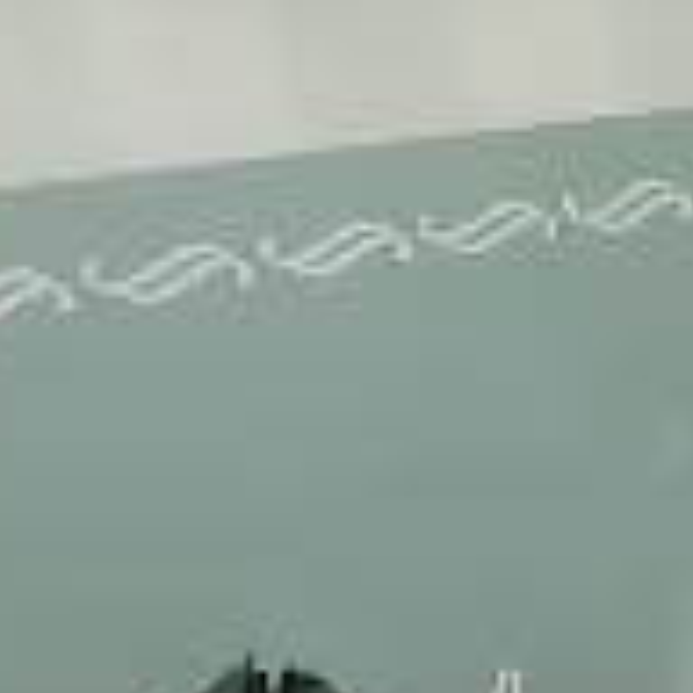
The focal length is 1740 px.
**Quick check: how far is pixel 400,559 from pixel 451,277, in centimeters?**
Straight line: 5.6 centimeters.

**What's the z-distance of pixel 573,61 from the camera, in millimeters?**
About 358 millimeters.

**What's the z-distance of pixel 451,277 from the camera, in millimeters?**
Somewhere near 342 millimeters.

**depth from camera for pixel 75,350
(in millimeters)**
Around 304 millimeters.

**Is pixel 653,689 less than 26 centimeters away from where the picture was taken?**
No.

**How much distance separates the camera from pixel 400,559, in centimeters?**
Estimated at 33.3 centimeters.

